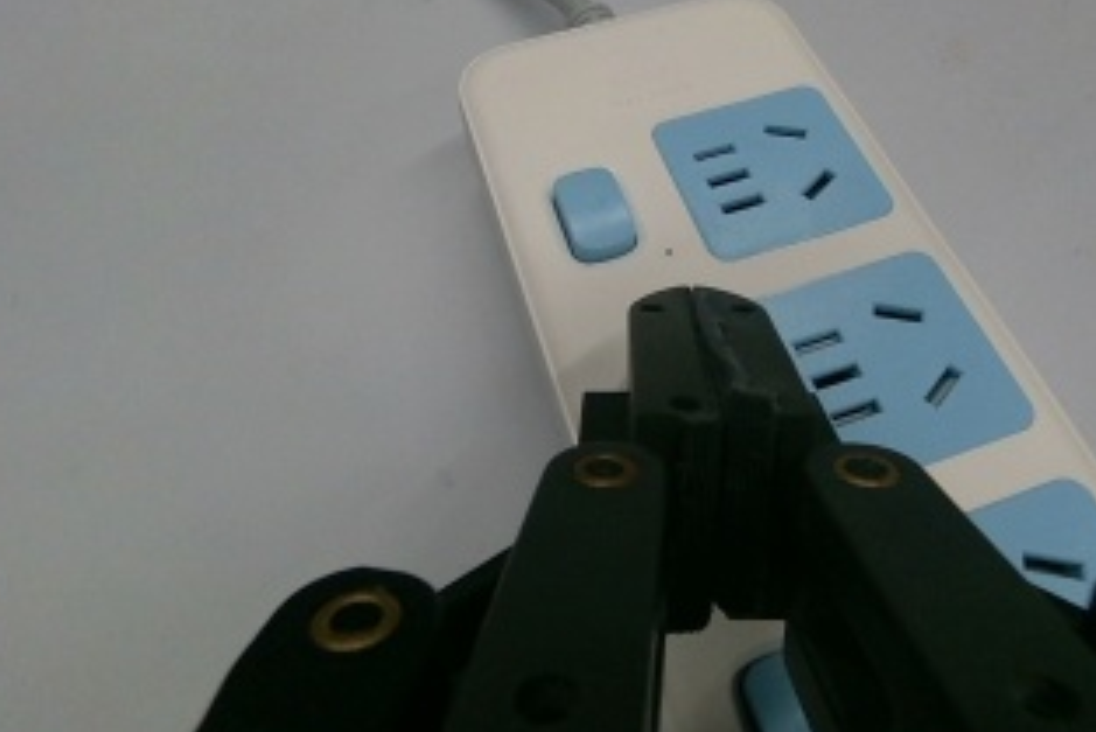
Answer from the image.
### How much distance separates the camera from the power strip? Roughly is fine.
0.14 metres

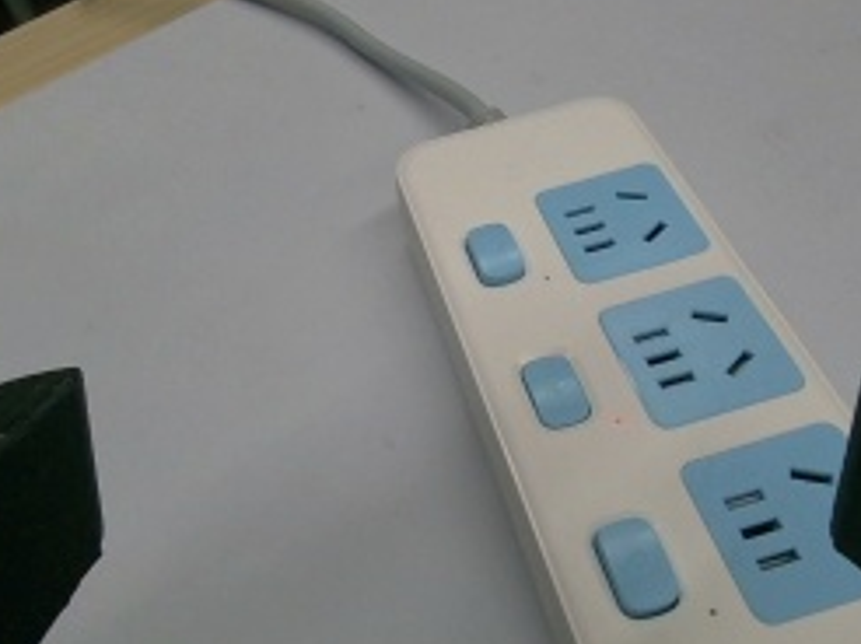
### How much distance separates the camera from the power strip? Roughly is fine.
0.16 metres

